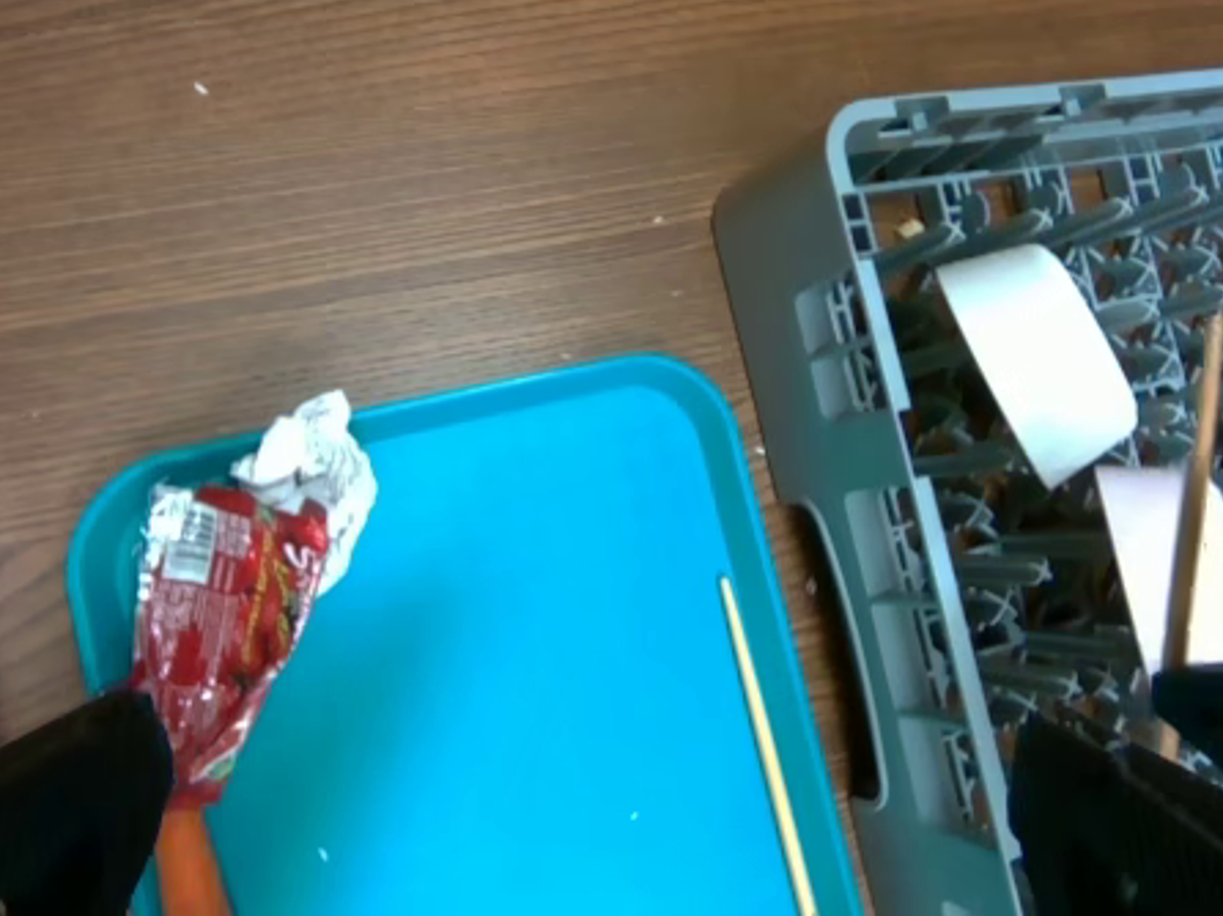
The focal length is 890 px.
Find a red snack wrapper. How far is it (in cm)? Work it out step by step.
Pixel: (234, 555)
Edge pixels: (194, 805), (245, 491)
Span in pixels = sqrt((245 - 194)**2 + (805 - 491)**2) = 318 px
Actual span ~ 12.4 cm
Depth = focal length * actual span / span in pixels = 890 * 12.4 / 318 = 34.7 cm
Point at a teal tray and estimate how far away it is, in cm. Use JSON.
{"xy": [500, 763], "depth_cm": 40.4}
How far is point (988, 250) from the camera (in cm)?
45.3
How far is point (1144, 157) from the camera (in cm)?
55.3
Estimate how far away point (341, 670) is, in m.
0.39
